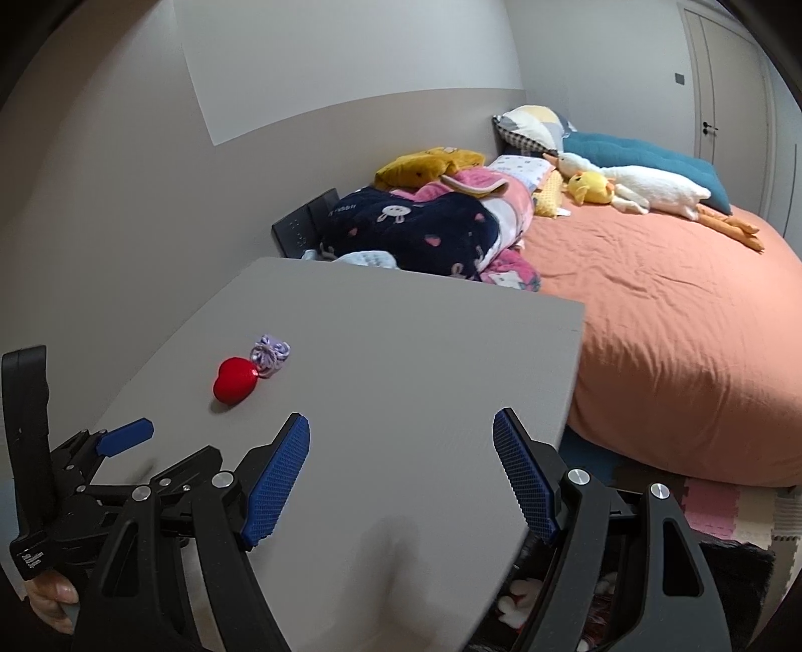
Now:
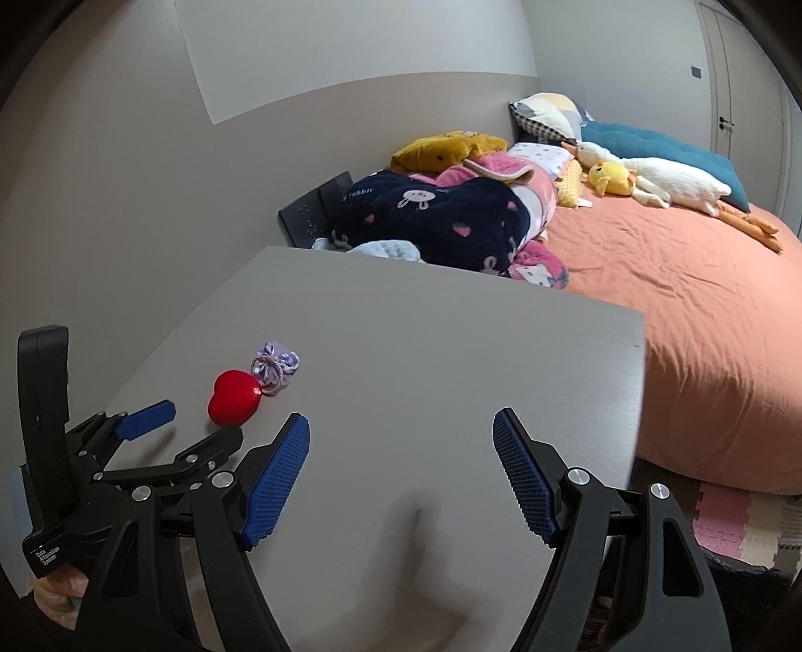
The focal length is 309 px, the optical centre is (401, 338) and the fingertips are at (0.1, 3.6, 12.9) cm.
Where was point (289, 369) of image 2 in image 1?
[281, 356]
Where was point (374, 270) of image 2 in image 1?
[354, 277]
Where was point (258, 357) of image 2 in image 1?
[256, 346]
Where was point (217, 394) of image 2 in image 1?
[221, 376]
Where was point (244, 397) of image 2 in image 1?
[244, 378]
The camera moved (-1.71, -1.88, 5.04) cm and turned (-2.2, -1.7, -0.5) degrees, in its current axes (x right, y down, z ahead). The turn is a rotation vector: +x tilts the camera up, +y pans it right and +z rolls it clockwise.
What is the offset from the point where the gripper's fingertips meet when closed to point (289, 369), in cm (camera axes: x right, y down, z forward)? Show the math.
Same point in image 1: (281, 356)
Lens distortion: small
With the camera's turn undone = (281, 356) rotated by (2.2, 1.7, 0.5) degrees = (291, 343)
Disparity in y = 343 - 369 = -26 px
Pixels from centre = 343 - 338 = 5 px
Depth = (focal length × move down - pixels from centre × move ahead) / disparity = (309 × (-1.88) - 5 × 5.04) / (-26) = (-580.92 - 25.2) / (-26) = -606.12 / (-26) = 23.3 cm
Right of the camera ≈ -8.8 cm
Down from the camera ≈ 2.5 cm
Offset = (right, down, depth) - fingertips = (-8.8, 2.5, 23.3) - (0.1, 3.6, 12.9) = (-8.9, -1.1, 10.4) cm
Would the fingertips close on that exact spot? no
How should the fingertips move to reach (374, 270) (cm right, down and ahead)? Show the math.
Same point in image 1: (354, 277)
Lens distortion: too large to triangulate
Estimated depth ≈ 30.8 cm
Right of the camera = (x - centre x) × depth / focal length = (374 - 401) × 30.8 / 309 = -2.7 cm
Down from the camera = (y - centre y) × depth / focal length = (270 - 338) × 30.8 / 309 = -6.8 cm
Offset = (right, down, depth) - fingertips = (-2.7, -6.8, 30.8) - (0.1, 3.6, 12.9) = (-2.8, -10.4, 17.9) cm
Would the fingertips close on that exact spot? no
